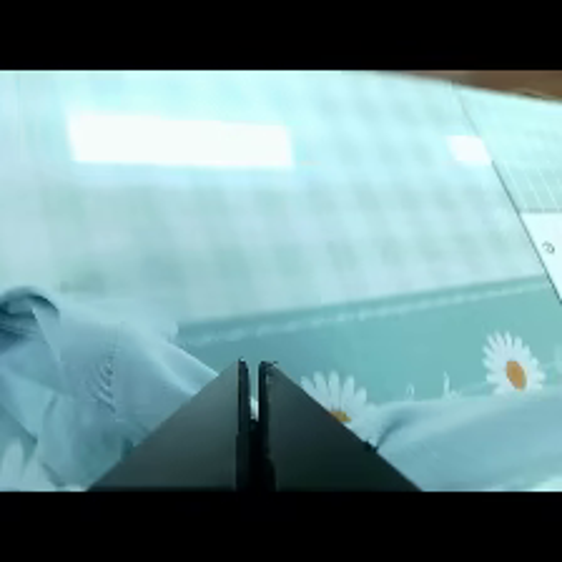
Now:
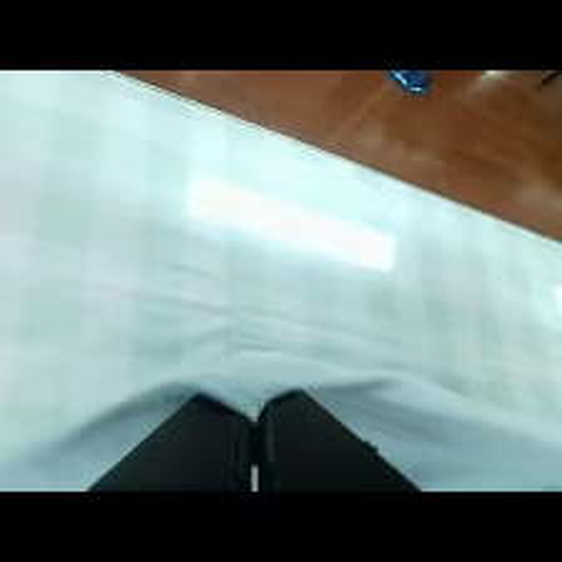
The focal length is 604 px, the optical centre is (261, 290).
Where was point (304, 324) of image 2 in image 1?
[113, 175]
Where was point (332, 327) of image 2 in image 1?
[140, 172]
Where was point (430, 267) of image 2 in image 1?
[226, 107]
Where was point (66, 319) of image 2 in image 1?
out of view
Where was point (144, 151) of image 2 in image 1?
out of view
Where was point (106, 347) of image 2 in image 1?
out of view
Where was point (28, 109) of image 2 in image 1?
out of view
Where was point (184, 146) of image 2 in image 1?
out of view
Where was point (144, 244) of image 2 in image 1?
out of view
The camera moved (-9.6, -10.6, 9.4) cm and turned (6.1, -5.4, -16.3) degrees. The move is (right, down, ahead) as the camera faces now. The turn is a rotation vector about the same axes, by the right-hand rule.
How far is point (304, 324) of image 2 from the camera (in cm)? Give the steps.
Match in image 1: (113, 175)
Lens distortion: small
Corrected for the turn = (113, 175) rotated by (-6.1, 5.4, 16.3) degrees = (201, 213)
Disparity in y = 213 - 324 = -111 px
Pixels from centre = 213 - 290 = -77 px
Depth = (focal length * move down - pixels from centre * move ahead) / disparity = (604 * (-10.6) - (-77) * 9.4) / (-111) = (-6402.4 - (-723.8)) / (-111) = -5678.6 / (-111) = 51.2 cm
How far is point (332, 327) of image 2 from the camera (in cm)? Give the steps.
Match in image 1: (140, 172)
Lens distortion: small
Corrected for the turn = (140, 172) rotated by (-6.1, 5.4, 16.3) degrees = (227, 218)
Disparity in y = 218 - 327 = -109 px
Pixels from centre = 218 - 290 = -72 px
Depth = (focal length * move down - pixels from centre * move ahead) / disparity = (604 * (-10.6) - (-72) * 9.4) / (-109) = (-6402.4 - (-676.8)) / (-109) = -5725.6 / (-109) = 52.5 cm
